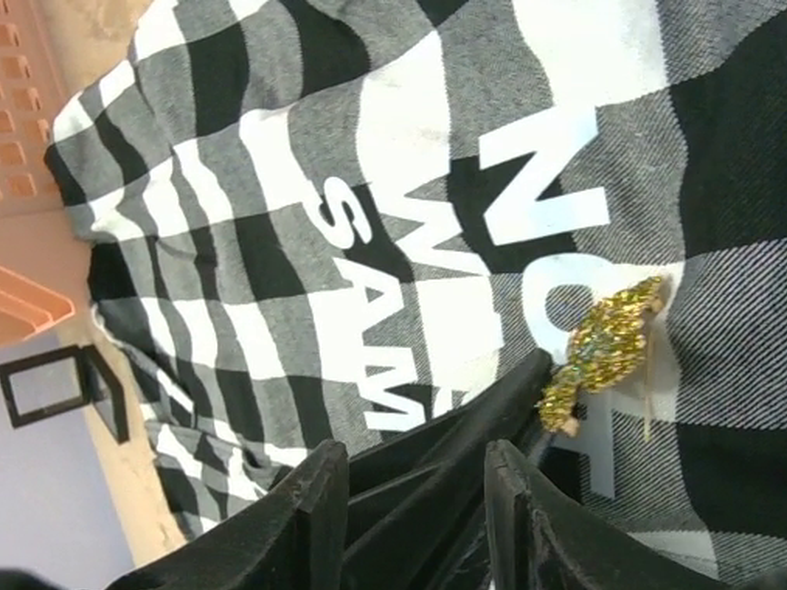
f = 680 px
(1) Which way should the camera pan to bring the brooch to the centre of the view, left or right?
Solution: right
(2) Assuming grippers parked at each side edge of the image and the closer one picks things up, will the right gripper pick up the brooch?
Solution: yes
